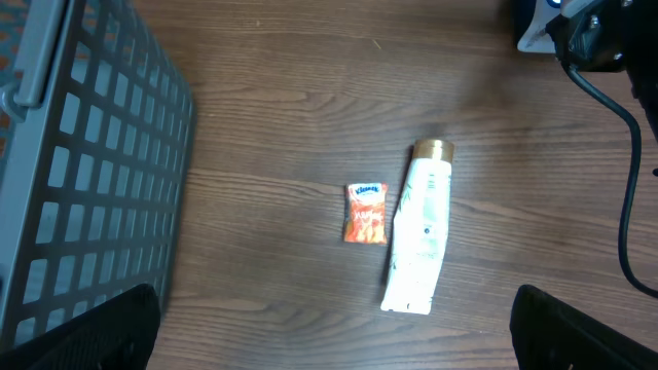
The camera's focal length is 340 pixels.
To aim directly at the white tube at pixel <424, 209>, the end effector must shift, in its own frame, down.
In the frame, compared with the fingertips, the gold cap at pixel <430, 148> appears higher.
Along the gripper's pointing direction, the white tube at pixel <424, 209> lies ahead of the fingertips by 10.8 inches.
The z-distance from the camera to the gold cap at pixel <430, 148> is 16.2 inches.
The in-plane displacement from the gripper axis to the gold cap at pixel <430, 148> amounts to 4.8 inches right and 2.6 inches down.
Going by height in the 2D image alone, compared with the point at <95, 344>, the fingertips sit higher.
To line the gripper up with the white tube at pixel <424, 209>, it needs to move 4.4 inches right.
